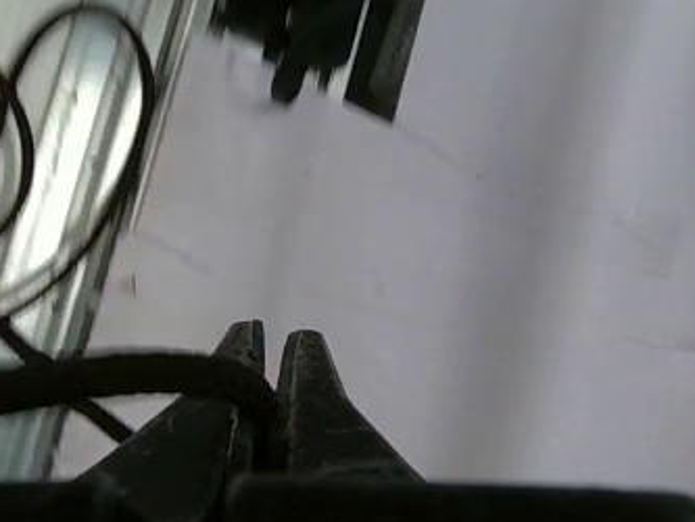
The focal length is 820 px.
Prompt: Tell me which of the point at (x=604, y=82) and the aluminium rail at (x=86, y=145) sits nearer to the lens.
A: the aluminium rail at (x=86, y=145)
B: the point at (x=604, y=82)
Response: A: the aluminium rail at (x=86, y=145)

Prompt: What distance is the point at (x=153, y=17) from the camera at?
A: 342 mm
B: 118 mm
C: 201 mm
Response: A: 342 mm

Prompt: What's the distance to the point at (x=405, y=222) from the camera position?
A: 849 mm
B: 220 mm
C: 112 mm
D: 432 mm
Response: D: 432 mm

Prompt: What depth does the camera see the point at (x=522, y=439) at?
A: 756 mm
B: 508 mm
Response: B: 508 mm

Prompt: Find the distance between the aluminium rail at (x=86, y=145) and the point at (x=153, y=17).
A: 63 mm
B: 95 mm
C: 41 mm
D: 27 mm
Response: A: 63 mm

